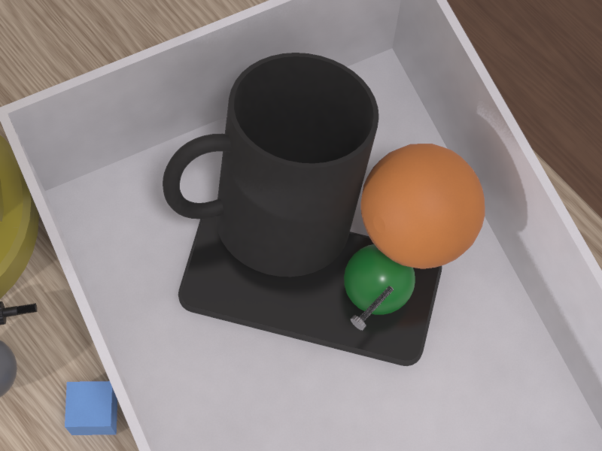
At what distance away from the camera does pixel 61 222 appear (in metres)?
0.787

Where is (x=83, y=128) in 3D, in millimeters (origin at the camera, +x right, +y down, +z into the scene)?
(-130, -58, 741)

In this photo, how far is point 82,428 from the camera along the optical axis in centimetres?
72.3

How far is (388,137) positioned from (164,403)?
0.226 metres

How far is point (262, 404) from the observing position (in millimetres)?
750

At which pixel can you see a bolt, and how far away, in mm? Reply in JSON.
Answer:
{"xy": [370, 310], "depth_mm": 717}

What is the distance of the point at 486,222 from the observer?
792 millimetres

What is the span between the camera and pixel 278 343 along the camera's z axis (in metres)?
0.763

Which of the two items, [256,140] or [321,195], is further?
[256,140]

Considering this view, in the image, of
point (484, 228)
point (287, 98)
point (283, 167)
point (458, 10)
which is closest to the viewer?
point (283, 167)

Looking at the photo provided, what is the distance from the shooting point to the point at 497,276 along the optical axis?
30.70 inches

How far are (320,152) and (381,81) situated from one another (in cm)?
8.2

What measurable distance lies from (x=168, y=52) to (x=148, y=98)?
4.7cm

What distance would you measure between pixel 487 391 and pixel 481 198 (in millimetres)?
129

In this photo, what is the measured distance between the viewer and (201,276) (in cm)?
76.8

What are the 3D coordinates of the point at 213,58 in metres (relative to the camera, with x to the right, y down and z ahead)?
(-0.052, -0.099, 0.733)

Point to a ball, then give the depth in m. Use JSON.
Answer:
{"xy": [375, 279], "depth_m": 0.726}

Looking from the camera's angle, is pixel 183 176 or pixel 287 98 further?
pixel 183 176

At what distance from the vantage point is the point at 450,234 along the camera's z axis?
688 mm
